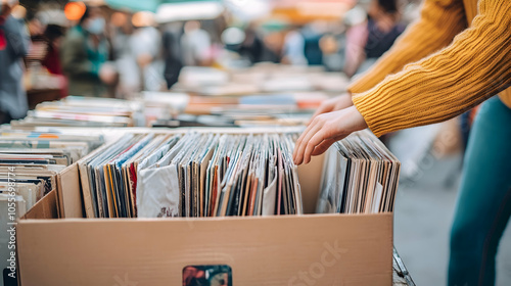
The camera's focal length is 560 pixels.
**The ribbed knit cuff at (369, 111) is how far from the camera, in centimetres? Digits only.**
101.1

